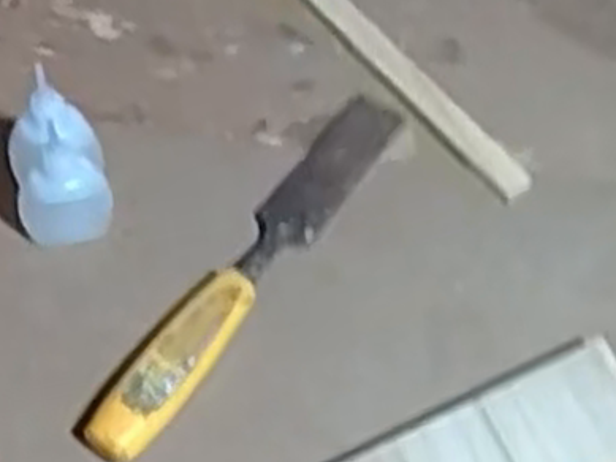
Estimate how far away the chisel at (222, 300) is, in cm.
61.3
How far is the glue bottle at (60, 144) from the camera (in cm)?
59.6
